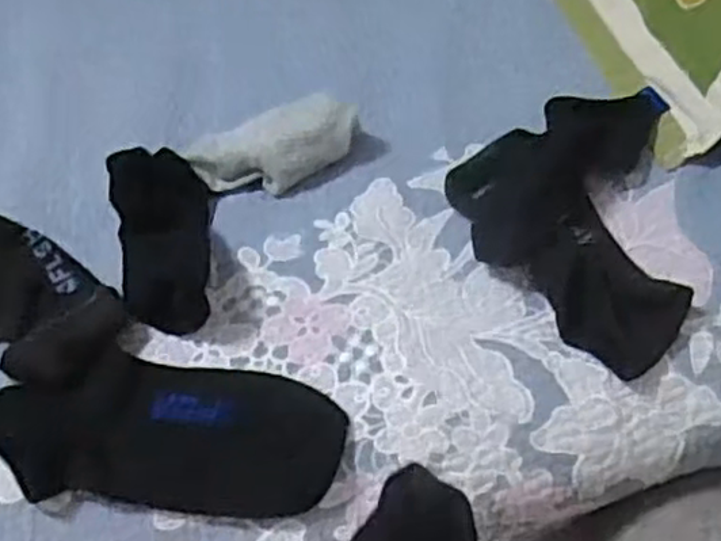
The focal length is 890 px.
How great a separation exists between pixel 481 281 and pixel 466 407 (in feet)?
0.27

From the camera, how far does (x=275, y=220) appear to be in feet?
1.93

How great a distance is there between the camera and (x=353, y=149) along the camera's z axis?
0.62 meters

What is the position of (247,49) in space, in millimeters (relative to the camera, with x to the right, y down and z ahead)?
(-88, -172, 698)

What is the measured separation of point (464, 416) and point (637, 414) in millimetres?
94

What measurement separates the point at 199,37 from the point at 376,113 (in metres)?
0.17

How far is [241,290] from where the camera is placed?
21.76 inches

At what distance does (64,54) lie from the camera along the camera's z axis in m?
0.72

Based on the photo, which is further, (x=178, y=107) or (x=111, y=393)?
(x=178, y=107)

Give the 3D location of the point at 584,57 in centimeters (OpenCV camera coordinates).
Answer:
(16.0, -15.2, 62.1)

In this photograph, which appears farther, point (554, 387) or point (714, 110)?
point (714, 110)

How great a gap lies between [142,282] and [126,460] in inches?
4.29

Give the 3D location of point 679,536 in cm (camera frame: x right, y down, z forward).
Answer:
(17.9, 14.9, 49.4)

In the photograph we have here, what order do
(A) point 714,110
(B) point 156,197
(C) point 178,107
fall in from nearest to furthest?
1. (A) point 714,110
2. (B) point 156,197
3. (C) point 178,107

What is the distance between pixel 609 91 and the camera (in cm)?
59.5

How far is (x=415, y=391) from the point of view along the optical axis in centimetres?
49.3

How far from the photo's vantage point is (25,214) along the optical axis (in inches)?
24.88

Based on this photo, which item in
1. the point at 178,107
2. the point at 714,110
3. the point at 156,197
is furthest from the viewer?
the point at 178,107

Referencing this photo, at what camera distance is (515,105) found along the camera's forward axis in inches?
23.91

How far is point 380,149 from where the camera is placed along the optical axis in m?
0.61

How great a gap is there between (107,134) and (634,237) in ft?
1.23

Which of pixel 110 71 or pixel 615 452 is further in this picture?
pixel 110 71

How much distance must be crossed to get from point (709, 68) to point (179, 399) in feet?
1.27
